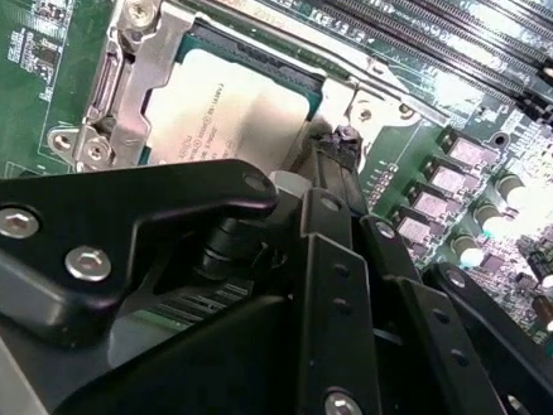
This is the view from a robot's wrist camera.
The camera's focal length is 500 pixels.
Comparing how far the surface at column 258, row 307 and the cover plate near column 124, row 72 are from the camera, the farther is the cover plate near column 124, row 72.
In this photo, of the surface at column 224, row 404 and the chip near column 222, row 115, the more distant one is the chip near column 222, row 115.
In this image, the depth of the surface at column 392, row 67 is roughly 14.3 cm.
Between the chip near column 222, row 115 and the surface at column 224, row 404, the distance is 9.7 cm.
